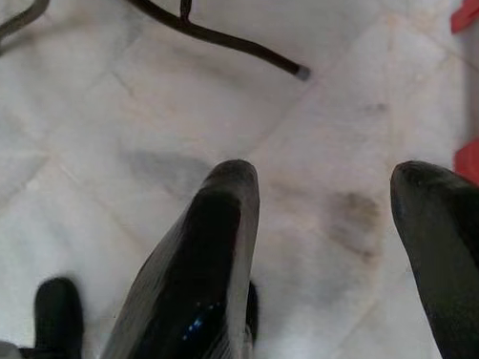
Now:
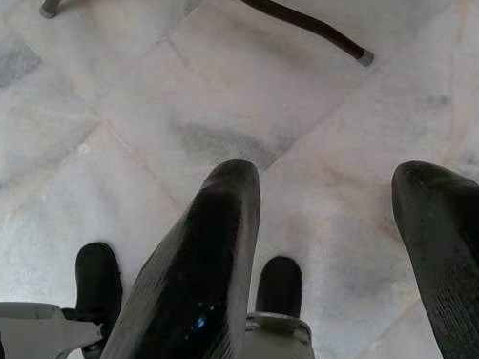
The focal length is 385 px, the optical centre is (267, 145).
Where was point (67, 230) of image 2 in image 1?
[18, 270]
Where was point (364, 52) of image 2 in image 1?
[300, 67]
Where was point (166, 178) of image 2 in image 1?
[117, 207]
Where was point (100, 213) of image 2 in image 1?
[52, 249]
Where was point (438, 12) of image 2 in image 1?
[368, 25]
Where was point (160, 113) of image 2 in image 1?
[108, 143]
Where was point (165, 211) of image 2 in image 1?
[117, 240]
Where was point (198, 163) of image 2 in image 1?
[148, 190]
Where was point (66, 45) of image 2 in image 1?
[11, 85]
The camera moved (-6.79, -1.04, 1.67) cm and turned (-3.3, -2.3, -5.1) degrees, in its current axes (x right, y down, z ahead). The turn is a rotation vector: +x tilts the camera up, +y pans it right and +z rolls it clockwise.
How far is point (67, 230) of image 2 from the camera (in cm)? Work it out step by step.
In image 1: (18, 270)
Lens distortion: small
Corrected for the turn = (18, 270) rotated by (3.3, 2.3, 5.1) degrees = (34, 222)
Parallax in x = 34 - 67 = -33 px
Pixels from centre = 34 - 267 = -233 px
Depth = (focal length * move right - pixels from centre * move ahead) / parallax = (385 * (-6.79) - (-233) * 1.67) / (-33) = (-2614.15 - (-389.11)) / (-33) = -2225.04 / (-33) = 67.4 cm
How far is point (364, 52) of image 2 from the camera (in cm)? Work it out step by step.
In image 1: (300, 67)
Lens distortion: small
Corrected for the turn = (300, 67) rotated by (3.3, 2.3, 5.1) degrees = (324, 47)
Parallax in x = 324 - 364 = -40 px
Pixels from centre = 324 - 267 = 57 px
Depth = (focal length * move right - pixels from centre * move ahead) / parallax = (385 * (-6.79) - 57 * 1.67) / (-40) = (-2614.15 - 95.19) / (-40) = -2709.34 / (-40) = 67.7 cm
